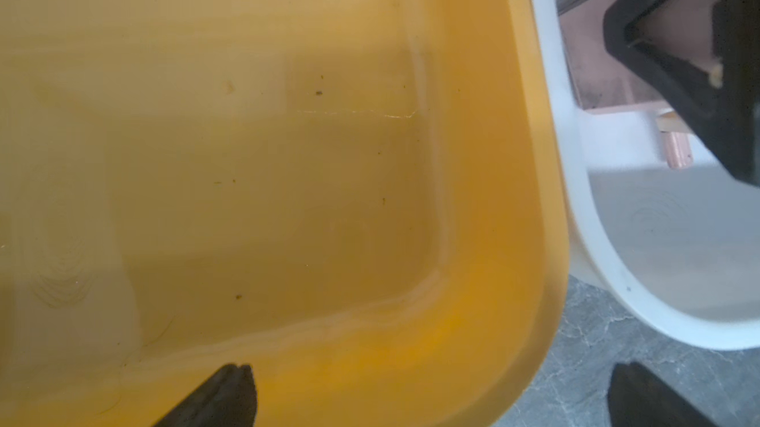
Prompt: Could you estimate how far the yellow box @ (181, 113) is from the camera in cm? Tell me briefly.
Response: Estimated at 16.4 centimeters.

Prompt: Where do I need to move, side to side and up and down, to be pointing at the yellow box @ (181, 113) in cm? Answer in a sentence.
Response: The move is 10.5 centimeters left and 3.1 centimeters up.

